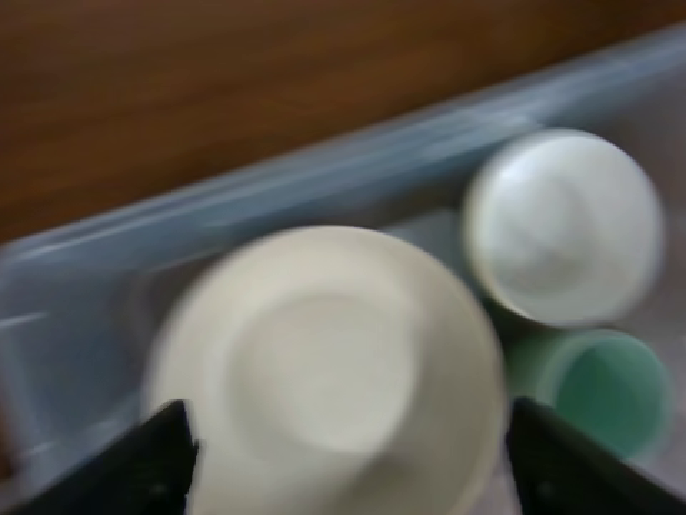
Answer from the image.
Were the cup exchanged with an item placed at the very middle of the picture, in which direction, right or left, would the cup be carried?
Left

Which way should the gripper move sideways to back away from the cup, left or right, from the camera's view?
Left

